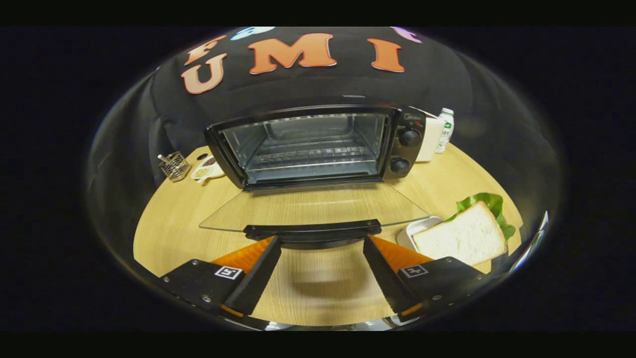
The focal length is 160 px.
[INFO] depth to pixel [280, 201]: 32 cm
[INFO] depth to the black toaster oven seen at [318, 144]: 42 cm
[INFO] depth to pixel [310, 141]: 43 cm
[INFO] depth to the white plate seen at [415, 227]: 22 cm
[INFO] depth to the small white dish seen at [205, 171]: 44 cm
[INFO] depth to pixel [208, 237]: 25 cm
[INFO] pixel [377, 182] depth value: 31 cm
